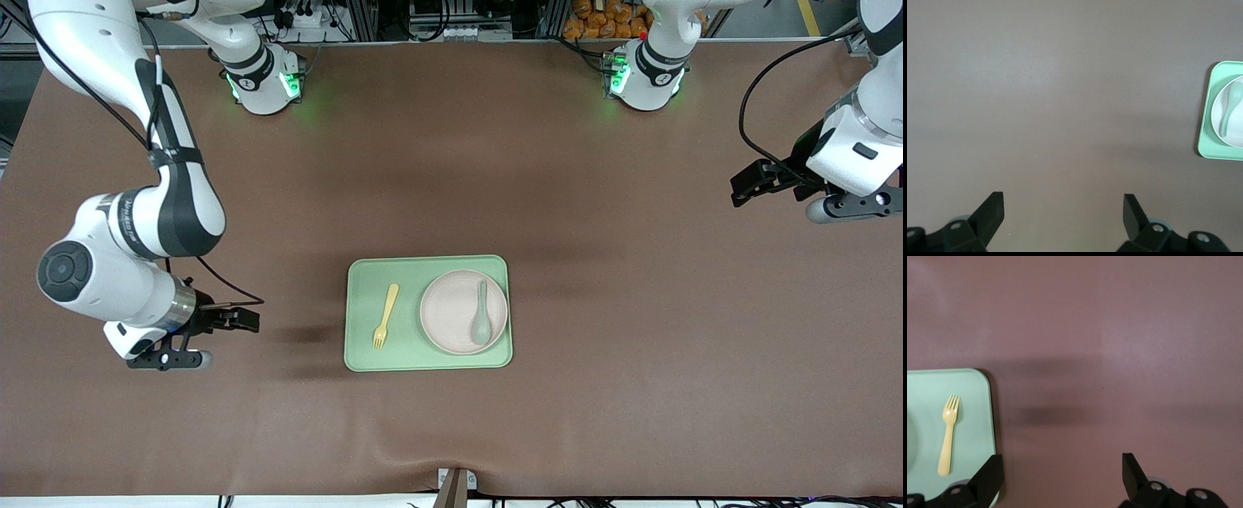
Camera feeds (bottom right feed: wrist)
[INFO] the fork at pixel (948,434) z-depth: 15 inches
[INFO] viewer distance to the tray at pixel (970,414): 15 inches
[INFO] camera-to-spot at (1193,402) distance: 13 inches
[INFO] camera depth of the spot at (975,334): 14 inches
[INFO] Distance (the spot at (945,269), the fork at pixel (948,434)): 12 inches
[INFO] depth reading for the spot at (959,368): 14 inches
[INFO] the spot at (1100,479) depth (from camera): 14 inches
